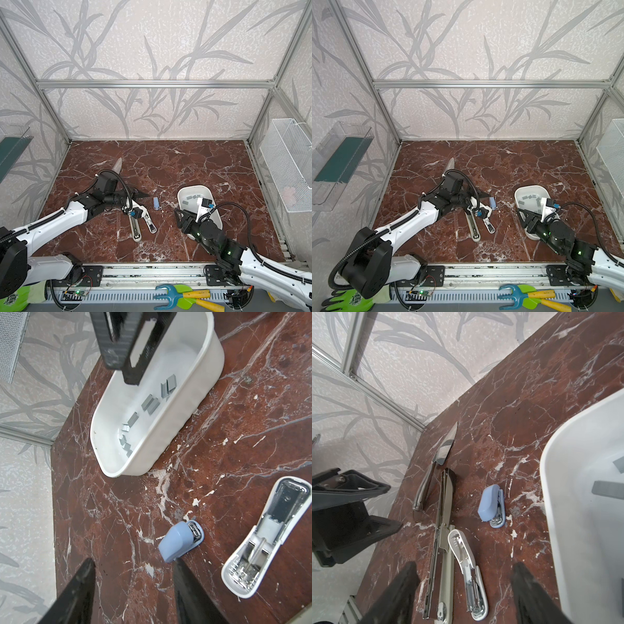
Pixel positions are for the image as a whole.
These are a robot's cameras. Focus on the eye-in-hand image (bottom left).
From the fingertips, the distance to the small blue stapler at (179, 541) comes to 123 mm.
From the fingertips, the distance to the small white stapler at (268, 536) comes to 141 mm.
